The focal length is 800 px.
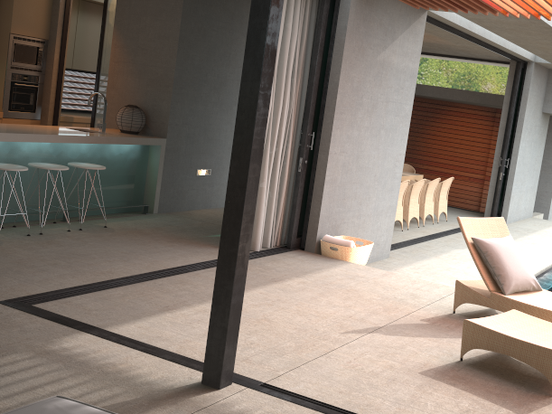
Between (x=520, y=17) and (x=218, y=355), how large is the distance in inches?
265

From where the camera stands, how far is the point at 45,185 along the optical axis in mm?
8359

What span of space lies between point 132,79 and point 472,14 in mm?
4263

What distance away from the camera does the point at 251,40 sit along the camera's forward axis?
13.7 feet

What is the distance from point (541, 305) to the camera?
6.31m

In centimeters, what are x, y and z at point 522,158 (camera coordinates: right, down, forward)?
(503, -99, 1591)

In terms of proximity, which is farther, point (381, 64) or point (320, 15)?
point (381, 64)

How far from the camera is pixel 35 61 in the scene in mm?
10360

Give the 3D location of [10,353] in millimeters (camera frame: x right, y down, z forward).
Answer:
(-1462, 811, 4588)

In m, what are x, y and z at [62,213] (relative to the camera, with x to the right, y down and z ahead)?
(-2.23, 0.07, 8.64)

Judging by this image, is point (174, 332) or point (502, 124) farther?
point (502, 124)

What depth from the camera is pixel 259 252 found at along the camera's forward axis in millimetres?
8212

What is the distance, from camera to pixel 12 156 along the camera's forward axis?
793cm

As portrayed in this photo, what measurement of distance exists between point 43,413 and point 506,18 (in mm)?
8275

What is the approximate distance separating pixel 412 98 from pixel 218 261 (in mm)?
6424

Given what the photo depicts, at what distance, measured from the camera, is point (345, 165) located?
8.89m

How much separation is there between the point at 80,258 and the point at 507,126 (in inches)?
426

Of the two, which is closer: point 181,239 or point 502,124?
point 181,239

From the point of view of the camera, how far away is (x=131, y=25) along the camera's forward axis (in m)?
9.76

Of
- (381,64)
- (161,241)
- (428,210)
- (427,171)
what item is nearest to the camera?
(161,241)

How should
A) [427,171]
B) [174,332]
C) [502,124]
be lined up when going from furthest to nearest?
[427,171] > [502,124] > [174,332]

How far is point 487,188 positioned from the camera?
800 inches

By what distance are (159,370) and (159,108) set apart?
18.0 ft
